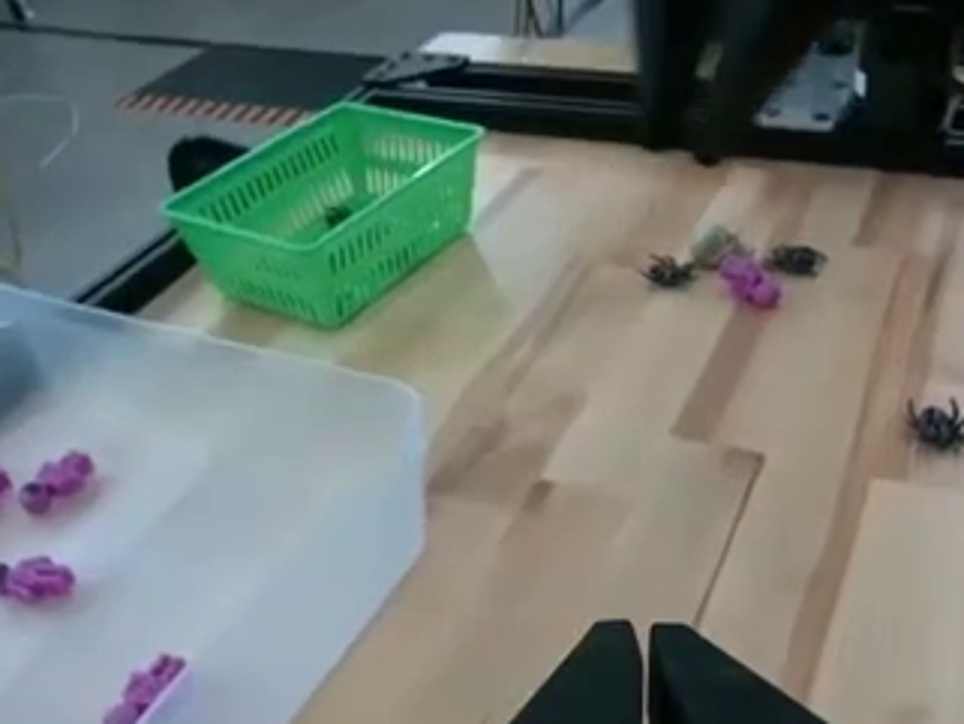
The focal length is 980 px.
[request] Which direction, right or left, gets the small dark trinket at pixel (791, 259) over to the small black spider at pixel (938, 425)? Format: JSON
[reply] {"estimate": "right"}
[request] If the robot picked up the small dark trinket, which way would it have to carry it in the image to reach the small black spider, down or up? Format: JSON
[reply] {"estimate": "down"}
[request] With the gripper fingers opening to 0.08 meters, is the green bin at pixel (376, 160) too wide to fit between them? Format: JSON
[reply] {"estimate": true}
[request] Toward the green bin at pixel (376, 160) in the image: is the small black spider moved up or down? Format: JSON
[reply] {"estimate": "up"}
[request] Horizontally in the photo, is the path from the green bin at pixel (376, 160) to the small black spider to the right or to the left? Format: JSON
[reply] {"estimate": "right"}
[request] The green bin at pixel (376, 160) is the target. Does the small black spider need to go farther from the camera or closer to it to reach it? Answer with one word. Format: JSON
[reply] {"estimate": "farther"}
